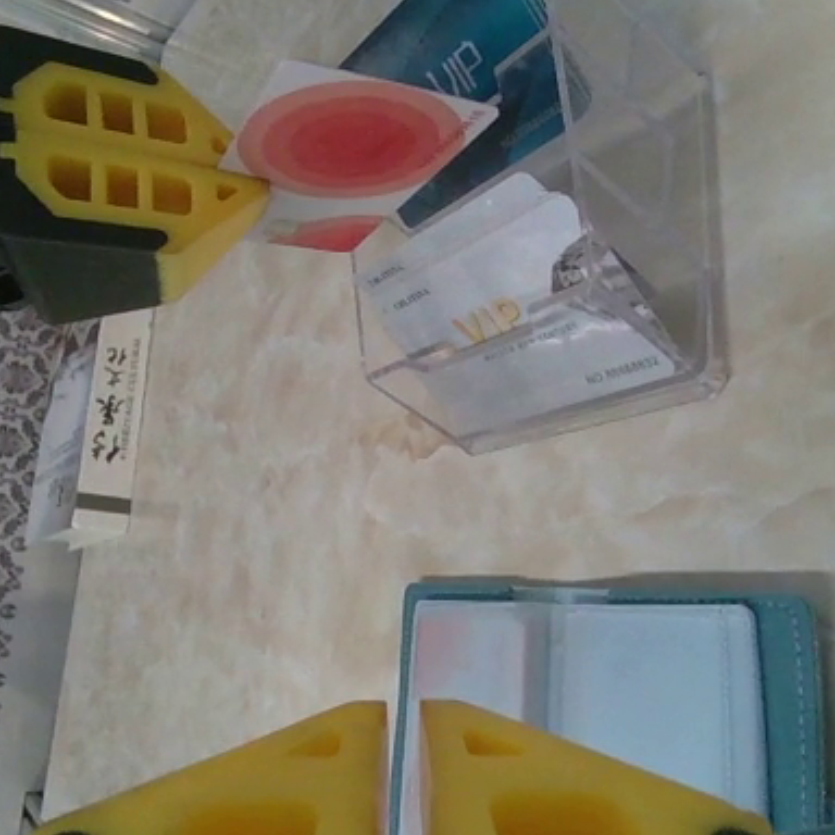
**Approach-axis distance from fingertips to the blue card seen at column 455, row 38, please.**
198 mm.

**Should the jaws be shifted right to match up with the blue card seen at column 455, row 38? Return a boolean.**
True

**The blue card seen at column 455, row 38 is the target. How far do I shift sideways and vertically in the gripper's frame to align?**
Right by 16 mm, then up by 64 mm.

